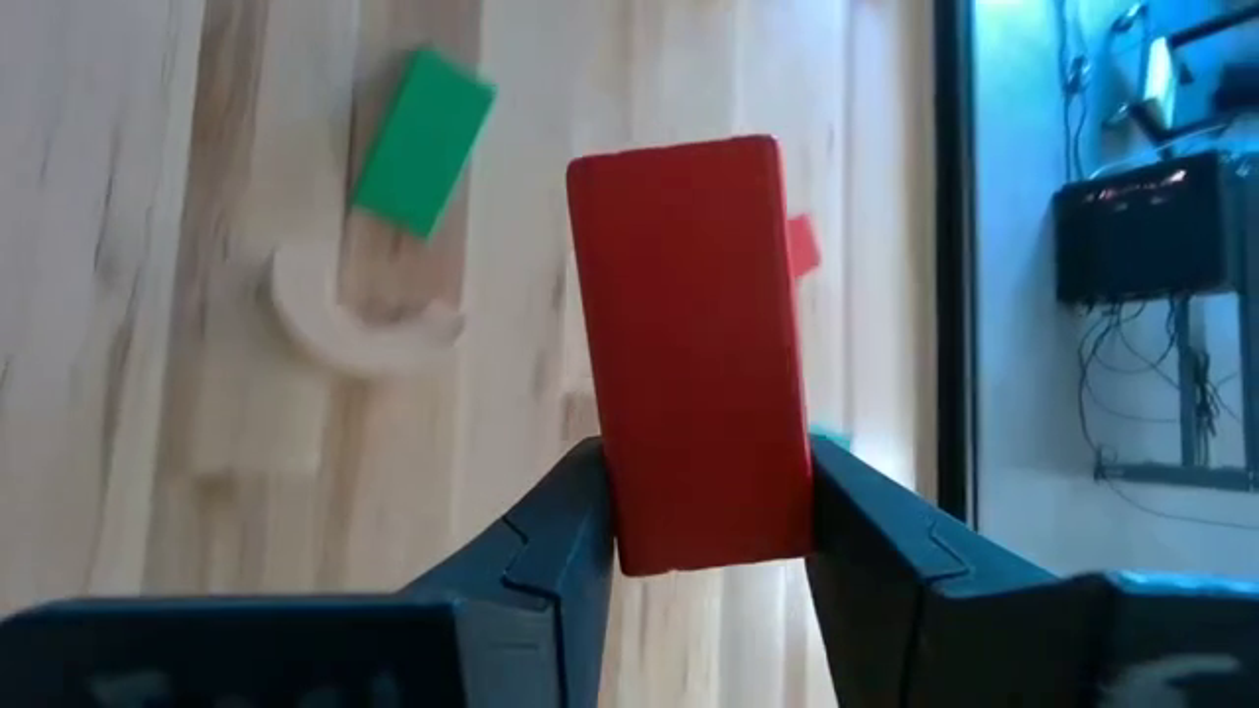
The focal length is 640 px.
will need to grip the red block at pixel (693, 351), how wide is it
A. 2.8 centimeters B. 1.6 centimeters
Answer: A.
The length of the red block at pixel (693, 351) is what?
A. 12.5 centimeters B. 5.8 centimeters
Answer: B.
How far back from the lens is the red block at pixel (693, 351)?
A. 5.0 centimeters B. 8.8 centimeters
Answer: B.
